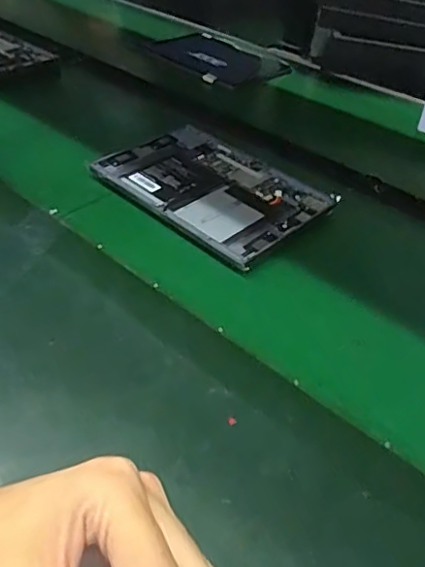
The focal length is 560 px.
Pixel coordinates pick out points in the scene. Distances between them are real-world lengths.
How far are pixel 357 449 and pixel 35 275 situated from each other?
329 millimetres

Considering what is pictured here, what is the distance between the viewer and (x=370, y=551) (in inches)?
13.87

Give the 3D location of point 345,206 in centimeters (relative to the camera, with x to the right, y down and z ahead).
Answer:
(16.9, -9.7, 68.8)

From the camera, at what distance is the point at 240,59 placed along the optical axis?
43.54 inches

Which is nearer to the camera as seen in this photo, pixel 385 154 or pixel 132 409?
pixel 132 409

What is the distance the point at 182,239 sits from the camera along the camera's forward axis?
1.894ft

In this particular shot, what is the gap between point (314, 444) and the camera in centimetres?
41.2

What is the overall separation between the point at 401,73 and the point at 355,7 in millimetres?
157

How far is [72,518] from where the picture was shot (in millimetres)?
206

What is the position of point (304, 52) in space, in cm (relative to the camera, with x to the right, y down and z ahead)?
(18.4, -46.3, 107.0)

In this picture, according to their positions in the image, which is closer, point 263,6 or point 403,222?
point 403,222

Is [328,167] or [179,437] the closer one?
[179,437]

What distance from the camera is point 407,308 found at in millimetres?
613

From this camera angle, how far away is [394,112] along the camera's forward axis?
93.6 cm

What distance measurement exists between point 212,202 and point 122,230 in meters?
0.105

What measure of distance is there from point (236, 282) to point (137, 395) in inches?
6.08

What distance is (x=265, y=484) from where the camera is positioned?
1.265 feet

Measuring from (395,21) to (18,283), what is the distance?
86.4 centimetres

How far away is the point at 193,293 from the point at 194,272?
0.025m

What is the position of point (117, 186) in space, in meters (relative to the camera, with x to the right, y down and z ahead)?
(-0.110, -0.113, 0.650)

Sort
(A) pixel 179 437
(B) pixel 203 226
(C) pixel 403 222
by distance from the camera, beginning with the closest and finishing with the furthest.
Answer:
1. (A) pixel 179 437
2. (B) pixel 203 226
3. (C) pixel 403 222

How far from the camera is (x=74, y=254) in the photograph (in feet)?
1.856

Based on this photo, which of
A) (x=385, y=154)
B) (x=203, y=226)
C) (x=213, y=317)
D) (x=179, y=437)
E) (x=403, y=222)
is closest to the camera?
(x=179, y=437)
